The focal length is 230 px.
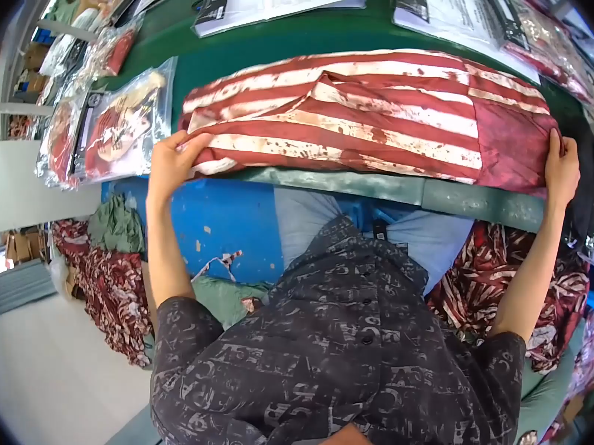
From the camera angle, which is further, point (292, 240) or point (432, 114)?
point (292, 240)

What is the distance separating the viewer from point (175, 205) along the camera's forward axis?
1.422 metres

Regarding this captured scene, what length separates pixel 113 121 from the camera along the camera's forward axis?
16.60 inches

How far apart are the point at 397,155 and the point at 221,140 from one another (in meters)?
0.258

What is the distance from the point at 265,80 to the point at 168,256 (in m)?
0.339

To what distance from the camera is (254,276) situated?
1.282 metres

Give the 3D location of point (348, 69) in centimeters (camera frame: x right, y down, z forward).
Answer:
(8.0, -23.7, 29.2)

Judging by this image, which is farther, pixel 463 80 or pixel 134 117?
pixel 134 117

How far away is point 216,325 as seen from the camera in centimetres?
30.2

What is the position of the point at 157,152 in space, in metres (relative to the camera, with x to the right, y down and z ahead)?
(-0.214, -0.108, 0.295)

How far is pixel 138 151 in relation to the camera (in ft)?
1.571

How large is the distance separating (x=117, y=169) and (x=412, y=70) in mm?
753

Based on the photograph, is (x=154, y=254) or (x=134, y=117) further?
(x=134, y=117)

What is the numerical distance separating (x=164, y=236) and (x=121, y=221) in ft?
5.690

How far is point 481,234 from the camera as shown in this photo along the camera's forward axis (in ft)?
2.642

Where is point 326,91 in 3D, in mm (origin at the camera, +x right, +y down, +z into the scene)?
(39, -170, 260)

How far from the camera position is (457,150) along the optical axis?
250 millimetres

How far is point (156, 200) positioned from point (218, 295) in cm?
98.8

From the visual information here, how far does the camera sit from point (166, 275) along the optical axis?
1.096 feet

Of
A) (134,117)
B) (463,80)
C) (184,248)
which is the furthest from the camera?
(184,248)

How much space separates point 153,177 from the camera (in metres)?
0.304

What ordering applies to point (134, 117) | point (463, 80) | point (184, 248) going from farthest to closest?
point (184, 248) → point (134, 117) → point (463, 80)

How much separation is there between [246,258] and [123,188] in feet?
4.429
